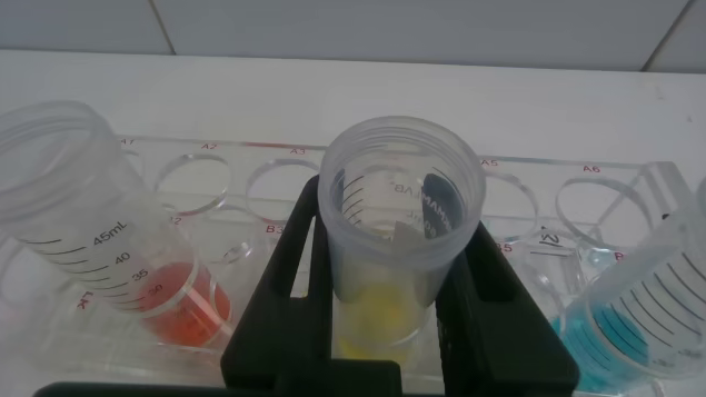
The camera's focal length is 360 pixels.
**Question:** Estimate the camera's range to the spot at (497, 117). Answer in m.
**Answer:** 0.260

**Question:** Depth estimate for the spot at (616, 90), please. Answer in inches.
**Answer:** 10.9

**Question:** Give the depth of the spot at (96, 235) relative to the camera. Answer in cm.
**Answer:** 8.1

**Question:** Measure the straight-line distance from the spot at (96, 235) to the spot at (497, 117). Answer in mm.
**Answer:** 251

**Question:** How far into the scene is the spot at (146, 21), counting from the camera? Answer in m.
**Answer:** 0.294

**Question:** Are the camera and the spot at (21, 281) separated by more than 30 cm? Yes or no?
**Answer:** no

